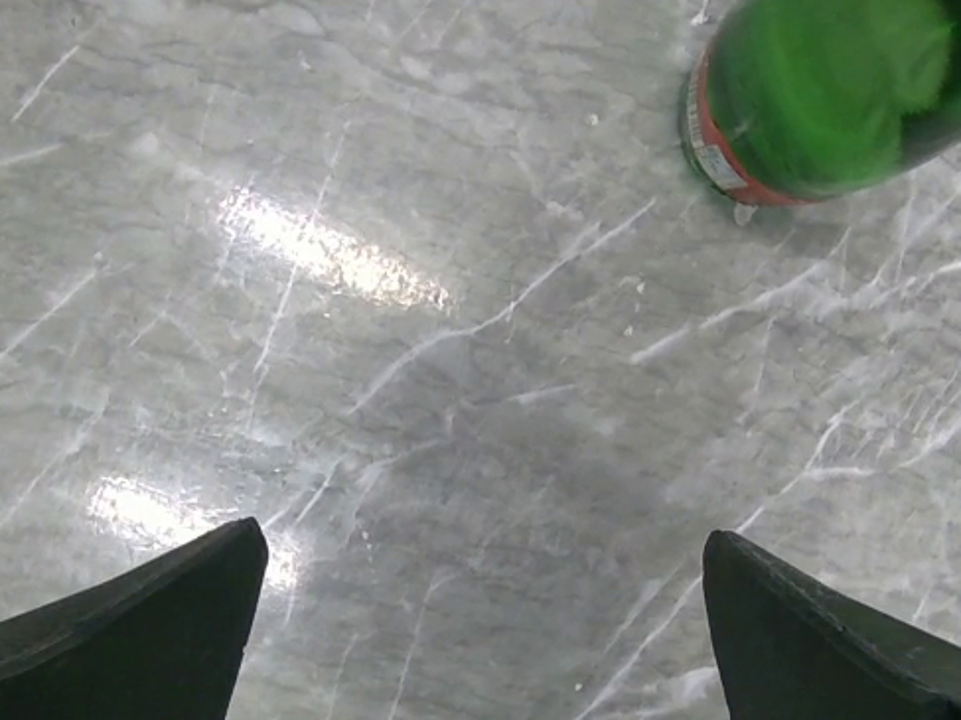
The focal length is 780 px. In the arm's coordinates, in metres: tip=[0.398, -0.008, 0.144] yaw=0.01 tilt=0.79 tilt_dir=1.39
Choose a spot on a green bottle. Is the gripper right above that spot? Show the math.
Green bottle: at (835, 81)
Where the gripper would land: (429, 463)
Offset right in the image ≈ 0.094 m
Offset up in the image ≈ 0.105 m
Image right, in the arm's axes = (cos(yaw), sin(yaw)) = (cos(0.01), sin(0.01)) = (1.000, 0.010)
Image up, in the arm's axes = (-sin(yaw), cos(yaw)) = (-0.010, 1.000)
Move = offset right × image right + offset up × image up = 0.094 × (1.000, 0.010) + 0.105 × (-0.010, 1.000) = (0.093, 0.106) m
Goal = tip + move = (0.398, -0.008) + (0.093, 0.106) = (0.491, 0.098) m
Distance to move = √(0.093² + 0.106²) = 0.141 m
Lined up (within 0.02 m)? 0.141 ≥ 0.02, so no
